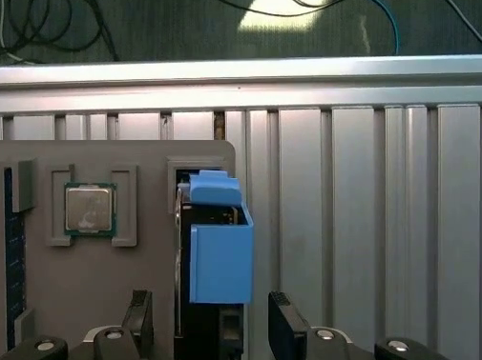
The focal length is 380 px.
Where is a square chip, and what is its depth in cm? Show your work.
Pixel: (88, 202)
Edge pixels: (64, 209), (114, 210)
Apparent size = sqrt((114 - 64)^2 + (210 - 209)^2) = 50 px
Real size ≈ 3.5 cm
Depth = focal length * real size / apparent size = 380 * 3.5 / 50 = 26.6 cm
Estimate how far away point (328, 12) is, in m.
1.103
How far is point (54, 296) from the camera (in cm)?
28.0
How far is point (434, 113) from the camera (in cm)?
28.2
